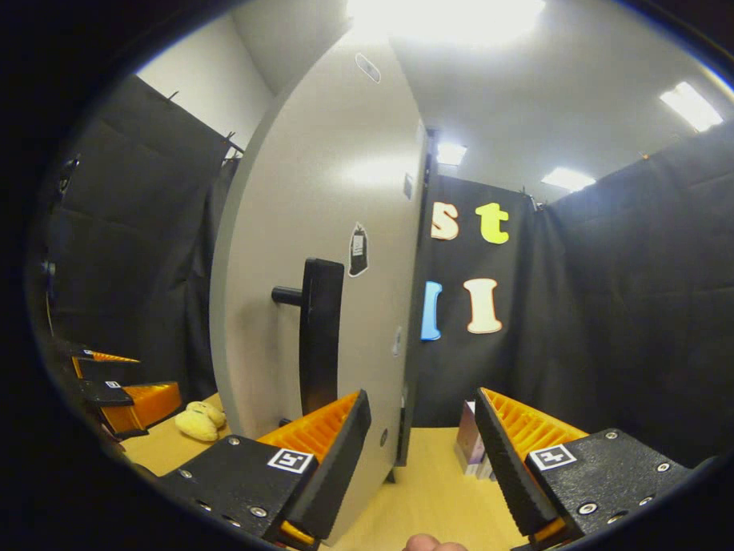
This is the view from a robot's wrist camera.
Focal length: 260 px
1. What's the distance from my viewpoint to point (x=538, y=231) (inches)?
44.6 in
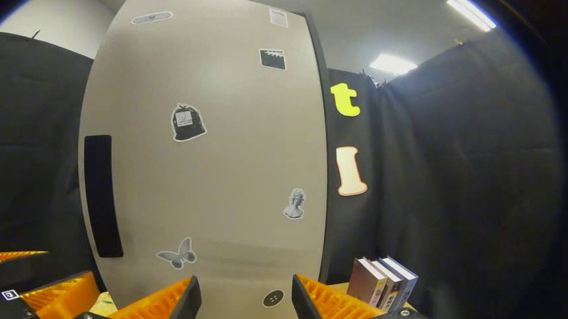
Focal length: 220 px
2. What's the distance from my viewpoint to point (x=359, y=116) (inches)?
48.0 in
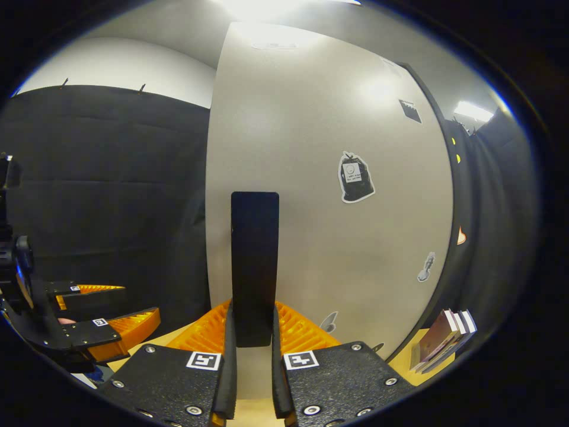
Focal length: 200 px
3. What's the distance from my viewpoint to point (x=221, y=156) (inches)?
6.5 in
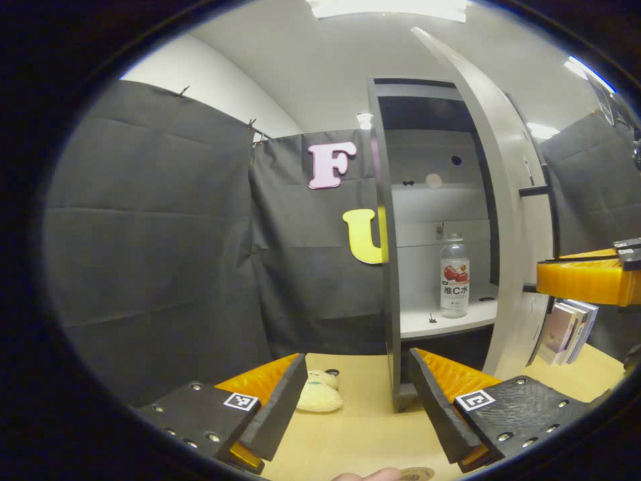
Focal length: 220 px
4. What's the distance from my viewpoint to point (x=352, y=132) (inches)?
45.1 in
